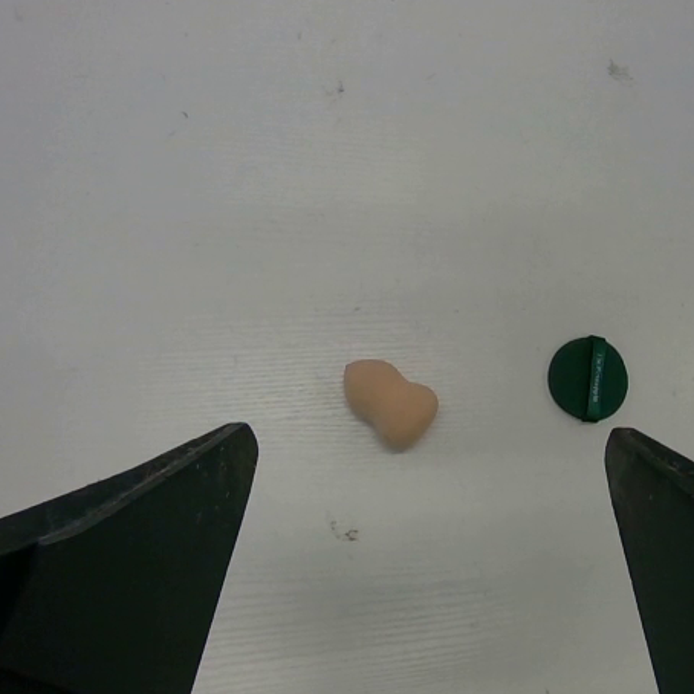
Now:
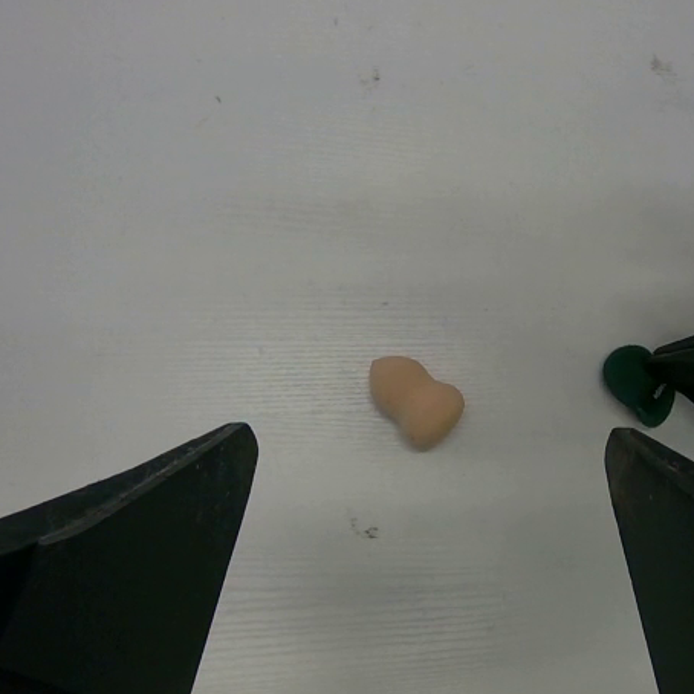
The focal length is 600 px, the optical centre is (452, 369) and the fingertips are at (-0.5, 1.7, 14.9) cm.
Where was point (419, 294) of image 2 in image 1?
[390, 298]
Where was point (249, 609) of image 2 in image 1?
[232, 616]
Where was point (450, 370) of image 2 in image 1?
[423, 372]
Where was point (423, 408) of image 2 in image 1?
[399, 410]
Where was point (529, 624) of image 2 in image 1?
[512, 619]
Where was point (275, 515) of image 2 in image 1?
[255, 521]
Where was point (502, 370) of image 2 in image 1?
[475, 370]
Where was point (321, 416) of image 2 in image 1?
[298, 422]
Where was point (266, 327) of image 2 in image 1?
[240, 336]
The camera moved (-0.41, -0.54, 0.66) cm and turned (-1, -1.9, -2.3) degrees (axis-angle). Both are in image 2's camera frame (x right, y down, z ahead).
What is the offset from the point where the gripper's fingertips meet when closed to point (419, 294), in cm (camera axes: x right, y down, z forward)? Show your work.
Same point in image 1: (390, 298)
Lens distortion: small
With the camera's turn undone = (390, 298) rotated by (1, 1.9, 2.3) degrees = (413, 286)
Disparity in y = 286 − 294 = -8 px, too small to triangulate
Depth by eye ≈ 35.2 cm
Right of the camera = (x − centre x) × depth / focal length = (419 − 452) × 35.2 / 600 = -1.9 cm
Down from the camera = (y − centre y) × depth / focal length = (294 − 369) × 35.2 / 600 = -4.4 cm
Offset = (right, down, depth) − fingertips = (-1.9, -4.4, 35.2) − (-0.5, 1.7, 14.9) = (-1.4, -6.1, 20.3) cm
Between the fingers? no
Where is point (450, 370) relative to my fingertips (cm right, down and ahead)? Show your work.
Same point in image 1: (423, 372)
Lens distortion: small
With the camera's turn undone = (423, 372) rotated by (1, 1.9, 2.3) degrees = (443, 361)
Disparity in y = 361 − 370 = -9 px, too small to triangulate
Depth by eye ≈ 34.8 cm
Right of the camera = (x − centre x) × depth / focal length = (450 − 452) × 34.8 / 600 = -0.1 cm
Down from the camera = (y − centre y) × depth / focal length = (370 − 369) × 34.8 / 600 = 0.1 cm
Offset = (right, down, depth) − fingertips = (-0.1, 0.1, 34.8) − (-0.5, 1.7, 14.9) = (0.4, -1.6, 19.9) cm
Between the fingers? no
